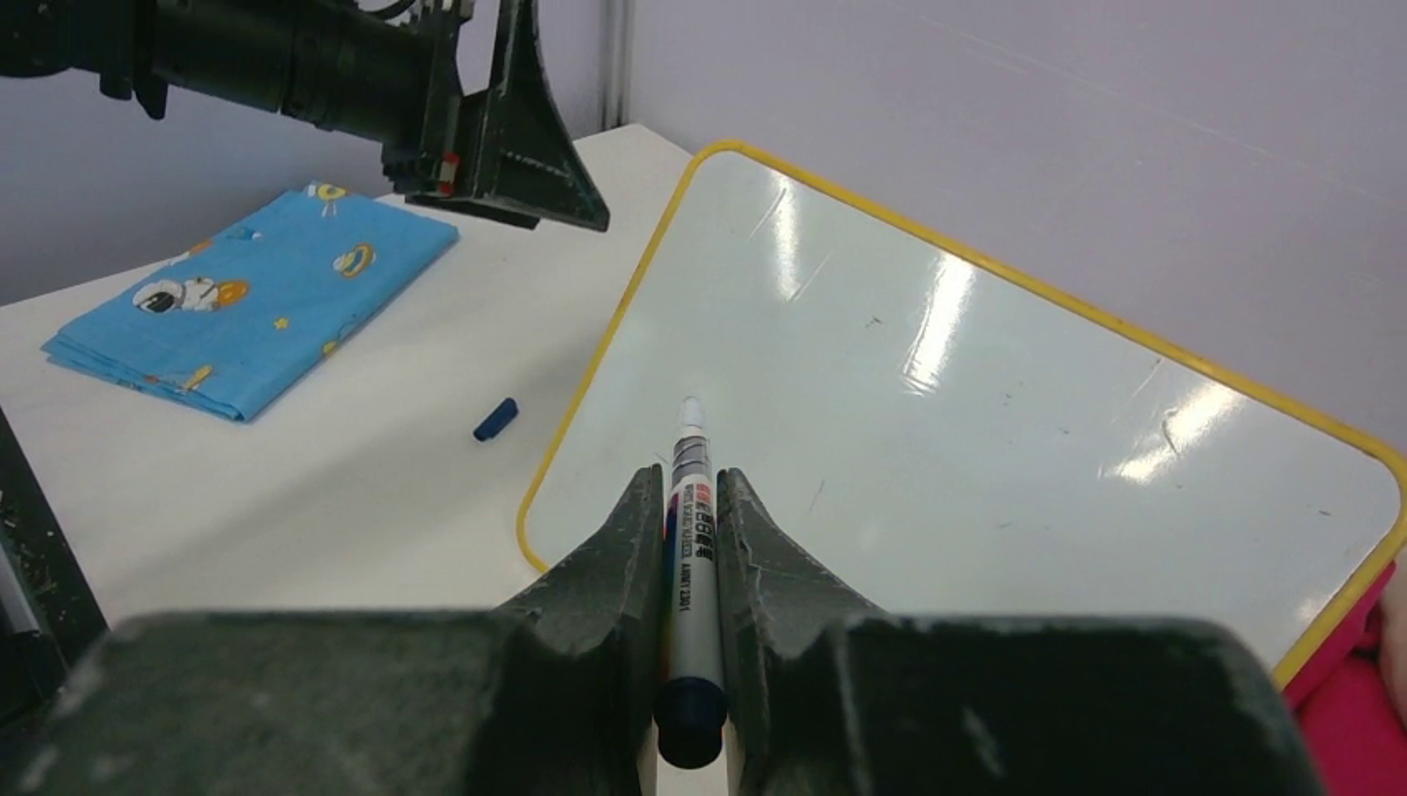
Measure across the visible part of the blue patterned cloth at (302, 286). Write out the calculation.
True size ≈ 28.8 cm
Opposite edges: (132, 387), (422, 216)
Apparent size = √((422 - 132)² + (387 - 216)²) = 337 px
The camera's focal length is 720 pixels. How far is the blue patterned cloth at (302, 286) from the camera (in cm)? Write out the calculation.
Depth = focal length · true size / apparent size = 720 · 28.8 / 337 = 61.5 cm
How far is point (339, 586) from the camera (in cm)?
44.0
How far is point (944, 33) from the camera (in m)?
0.632
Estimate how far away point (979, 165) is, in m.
0.662
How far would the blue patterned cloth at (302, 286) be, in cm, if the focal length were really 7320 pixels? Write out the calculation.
Depth = focal length · true size / apparent size = 7320 · 28.8 / 337 = 625.6 cm
